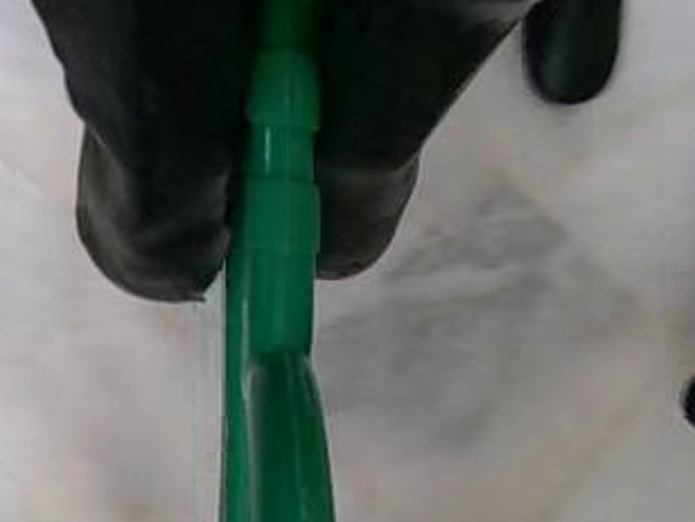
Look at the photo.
distance camera to the point at (583, 59): 66.2 cm
line length the point at (655, 364) to the point at (617, 190): 13.5 cm
camera range to the point at (400, 387): 68.0 cm
